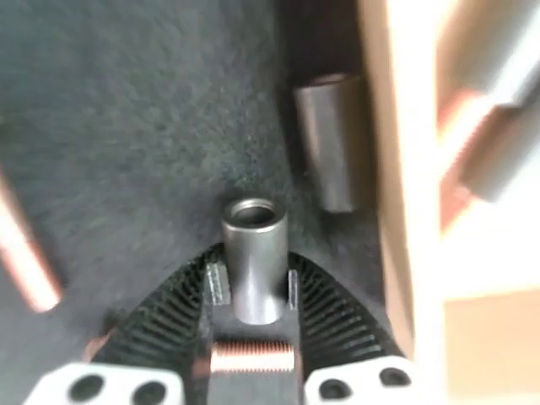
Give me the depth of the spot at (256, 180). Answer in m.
It's about 0.128 meters away.

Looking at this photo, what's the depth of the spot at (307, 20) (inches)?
Its depth is about 4.2 inches.

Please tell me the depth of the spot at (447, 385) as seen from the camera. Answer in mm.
It's 122 millimeters away.

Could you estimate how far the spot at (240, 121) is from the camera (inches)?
The spot at (240, 121) sits about 4.7 inches away.

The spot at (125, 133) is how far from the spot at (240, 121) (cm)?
About 3.6 centimeters, straight-line.

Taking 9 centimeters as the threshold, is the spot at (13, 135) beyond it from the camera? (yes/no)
yes

